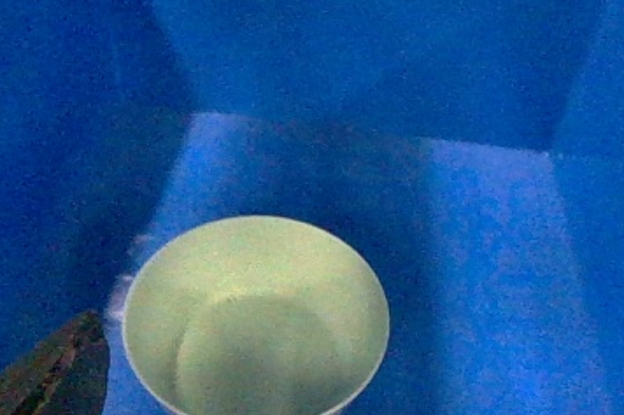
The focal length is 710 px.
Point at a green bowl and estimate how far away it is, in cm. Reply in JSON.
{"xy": [256, 333], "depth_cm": 37.2}
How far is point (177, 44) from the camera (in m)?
0.479
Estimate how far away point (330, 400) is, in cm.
34.5
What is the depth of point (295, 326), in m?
0.379
